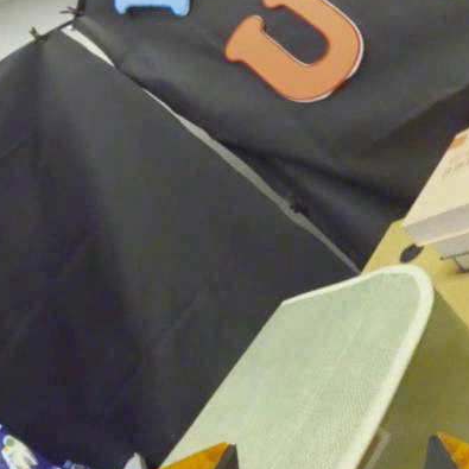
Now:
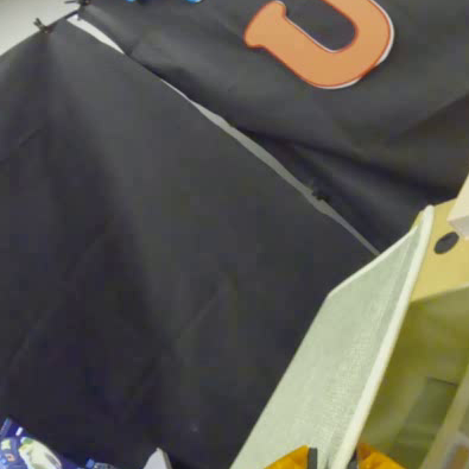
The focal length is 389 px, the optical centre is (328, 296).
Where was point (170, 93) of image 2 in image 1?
[154, 104]
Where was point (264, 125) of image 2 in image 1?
[243, 137]
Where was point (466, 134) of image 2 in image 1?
[432, 145]
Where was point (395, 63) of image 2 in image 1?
[365, 76]
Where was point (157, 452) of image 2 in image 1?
[134, 457]
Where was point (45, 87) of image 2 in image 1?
[38, 95]
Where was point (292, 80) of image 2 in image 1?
[269, 93]
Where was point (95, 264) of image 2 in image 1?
[78, 269]
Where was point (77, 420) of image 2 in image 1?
[57, 421]
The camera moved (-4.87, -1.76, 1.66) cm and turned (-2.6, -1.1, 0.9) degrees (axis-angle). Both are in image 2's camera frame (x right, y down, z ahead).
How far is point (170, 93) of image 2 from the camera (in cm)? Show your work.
Match in image 1: (154, 104)
Lens distortion: too large to triangulate
Estimated depth ≈ 89.7 cm
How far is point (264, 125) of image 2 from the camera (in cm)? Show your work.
Match in image 1: (243, 137)
Lens distortion: too large to triangulate
Estimated depth ≈ 86.1 cm
